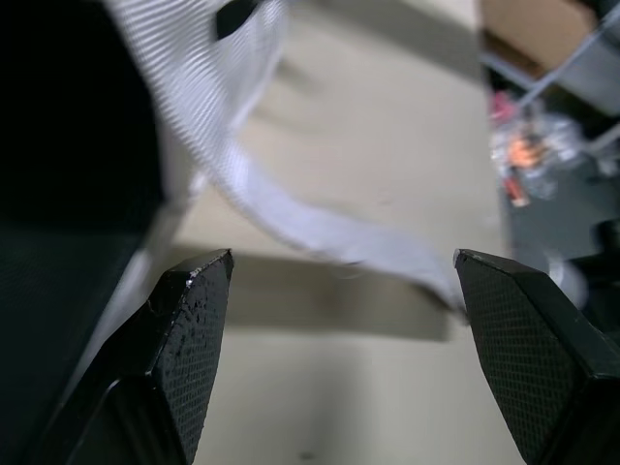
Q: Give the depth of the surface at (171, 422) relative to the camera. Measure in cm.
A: roughly 6.2 centimetres
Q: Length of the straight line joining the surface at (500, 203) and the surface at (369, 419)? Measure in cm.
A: roughly 12.5 centimetres
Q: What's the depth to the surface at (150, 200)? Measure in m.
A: roughly 0.111 metres
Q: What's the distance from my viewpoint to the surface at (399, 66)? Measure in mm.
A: roughly 210 millimetres
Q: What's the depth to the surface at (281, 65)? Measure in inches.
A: roughly 6.8 inches
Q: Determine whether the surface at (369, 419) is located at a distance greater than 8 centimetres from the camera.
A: yep
